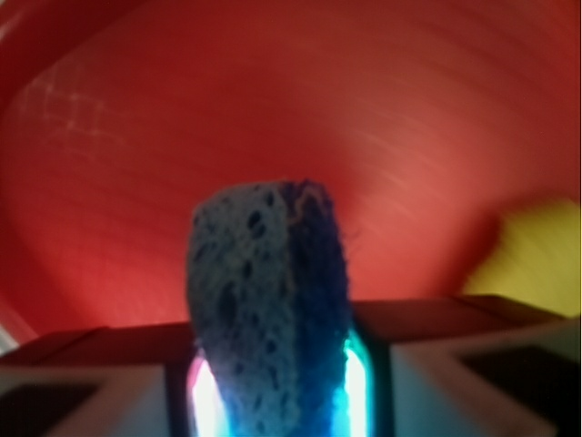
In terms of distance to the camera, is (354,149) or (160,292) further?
(160,292)

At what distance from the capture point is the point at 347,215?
88mm

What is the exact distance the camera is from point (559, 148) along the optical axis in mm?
79

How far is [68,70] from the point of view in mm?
75

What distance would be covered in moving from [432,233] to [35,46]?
12.3 centimetres

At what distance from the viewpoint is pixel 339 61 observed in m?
0.072

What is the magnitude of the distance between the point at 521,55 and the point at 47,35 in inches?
4.88

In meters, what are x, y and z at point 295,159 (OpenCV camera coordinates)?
(0.005, -0.017, 0.083)

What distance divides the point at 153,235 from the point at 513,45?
0.113m

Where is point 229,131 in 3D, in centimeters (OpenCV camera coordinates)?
(-1.3, -2.5, 8.1)

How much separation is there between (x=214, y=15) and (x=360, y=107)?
0.140 feet

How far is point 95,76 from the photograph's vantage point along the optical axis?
0.248 ft

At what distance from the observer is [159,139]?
0.082 meters

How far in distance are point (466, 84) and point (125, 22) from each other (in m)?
0.088

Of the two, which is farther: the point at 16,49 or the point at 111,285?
the point at 111,285

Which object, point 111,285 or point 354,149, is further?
point 111,285

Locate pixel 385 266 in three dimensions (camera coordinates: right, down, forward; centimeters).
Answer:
(3.4, 1.4, 9.4)

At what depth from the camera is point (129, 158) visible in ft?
0.278

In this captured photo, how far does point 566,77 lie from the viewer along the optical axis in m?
0.071

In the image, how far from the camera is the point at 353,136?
0.079 metres

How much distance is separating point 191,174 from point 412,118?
6.2 centimetres
